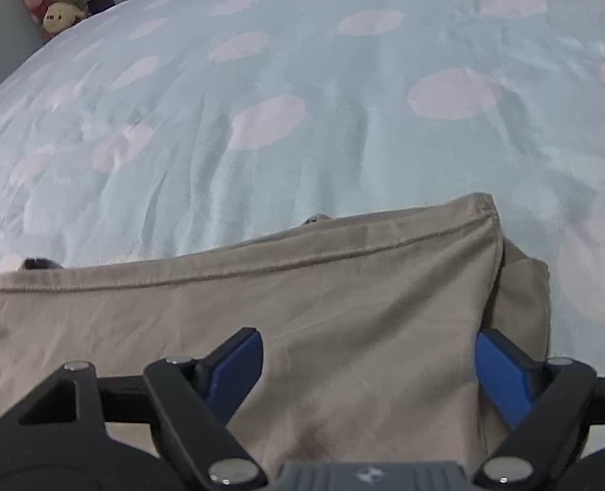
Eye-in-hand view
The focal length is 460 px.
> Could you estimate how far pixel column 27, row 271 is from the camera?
Somewhere near 31.3 cm.
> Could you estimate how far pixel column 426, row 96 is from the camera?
Somewhere near 32.6 cm.
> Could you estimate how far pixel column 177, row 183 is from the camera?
Somewhere near 34.9 cm.
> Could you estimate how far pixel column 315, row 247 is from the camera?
Somewhere near 24.2 cm.
